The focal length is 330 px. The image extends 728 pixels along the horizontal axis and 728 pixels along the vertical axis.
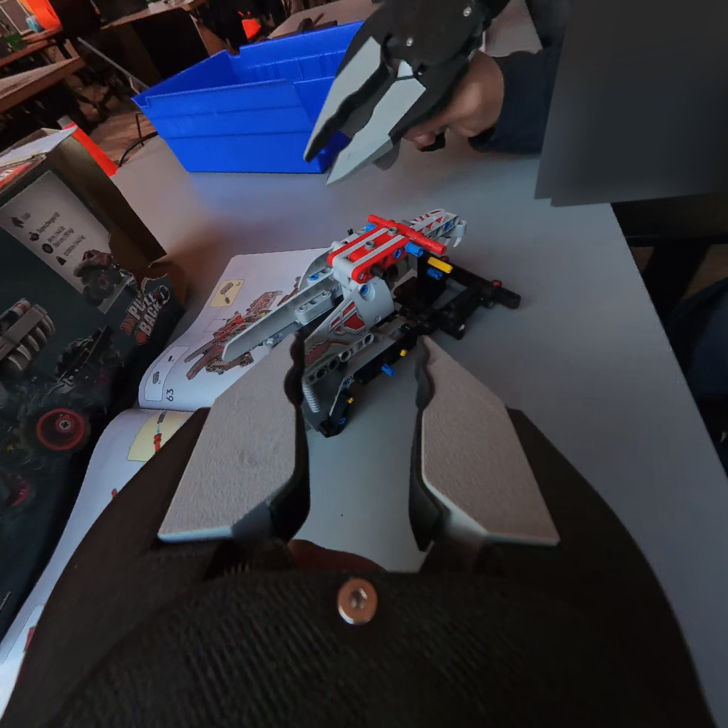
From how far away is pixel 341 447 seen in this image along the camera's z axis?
0.687ft

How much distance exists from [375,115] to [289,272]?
14.9cm

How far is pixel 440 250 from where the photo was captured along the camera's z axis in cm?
16.7

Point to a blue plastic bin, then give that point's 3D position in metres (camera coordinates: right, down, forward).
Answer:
[247,100], at (-0.135, -0.306, 0.392)

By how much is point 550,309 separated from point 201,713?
26.5 centimetres

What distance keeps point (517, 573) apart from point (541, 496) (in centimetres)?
1.9

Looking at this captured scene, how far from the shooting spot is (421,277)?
0.716 ft

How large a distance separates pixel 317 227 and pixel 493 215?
7.07 inches

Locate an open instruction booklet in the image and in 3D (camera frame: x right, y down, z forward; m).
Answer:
(205, 349), at (-0.130, -0.011, 0.272)

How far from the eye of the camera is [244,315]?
30.3cm

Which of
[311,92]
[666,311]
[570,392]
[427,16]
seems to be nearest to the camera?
[570,392]

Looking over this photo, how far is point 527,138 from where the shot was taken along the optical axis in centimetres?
33.0

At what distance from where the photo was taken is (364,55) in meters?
0.272

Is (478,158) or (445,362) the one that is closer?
(445,362)

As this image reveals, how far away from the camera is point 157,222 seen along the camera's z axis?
459 mm

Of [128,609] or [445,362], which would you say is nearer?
[128,609]

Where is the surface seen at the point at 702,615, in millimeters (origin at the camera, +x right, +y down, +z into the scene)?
(137, 102, 135)

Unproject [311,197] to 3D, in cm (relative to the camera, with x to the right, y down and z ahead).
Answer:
(-6.5, -20.3, 41.0)

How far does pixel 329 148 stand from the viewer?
0.431 metres

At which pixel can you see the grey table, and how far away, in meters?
[565, 393], 0.201 meters
